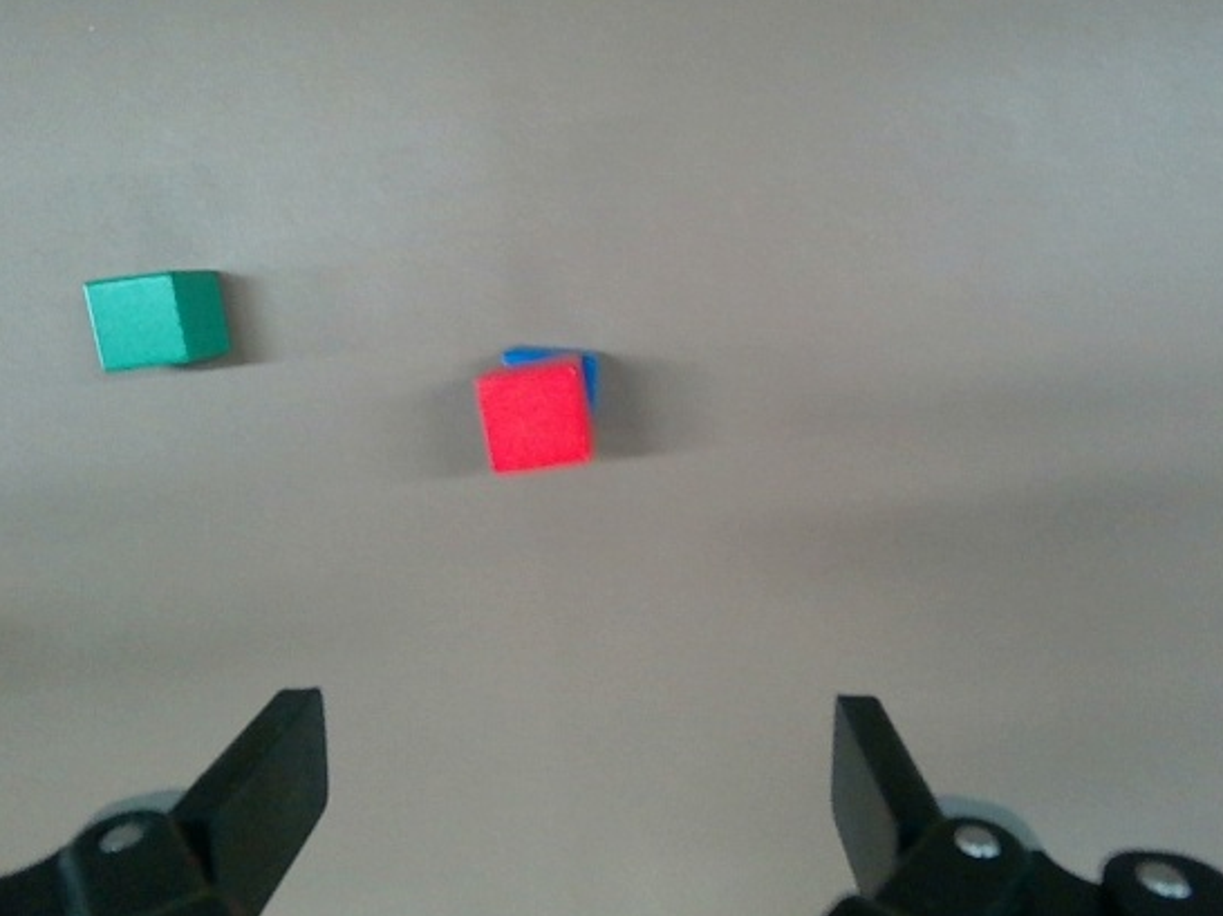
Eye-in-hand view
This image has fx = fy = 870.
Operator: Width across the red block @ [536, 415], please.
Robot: approximately 5.3 centimeters
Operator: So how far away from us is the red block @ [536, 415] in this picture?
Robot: approximately 42.5 centimeters
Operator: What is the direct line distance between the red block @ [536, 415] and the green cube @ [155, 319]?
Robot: approximately 22.2 centimeters
